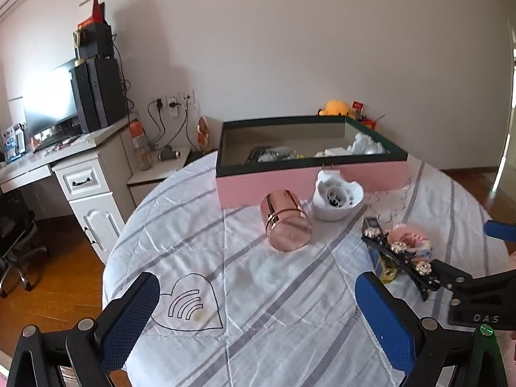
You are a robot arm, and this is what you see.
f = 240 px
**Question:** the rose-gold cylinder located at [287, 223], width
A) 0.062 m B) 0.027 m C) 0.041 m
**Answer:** C

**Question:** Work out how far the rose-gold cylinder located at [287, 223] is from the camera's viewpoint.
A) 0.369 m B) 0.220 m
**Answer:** B

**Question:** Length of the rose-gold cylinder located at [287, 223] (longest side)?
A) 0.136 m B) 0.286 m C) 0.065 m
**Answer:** C

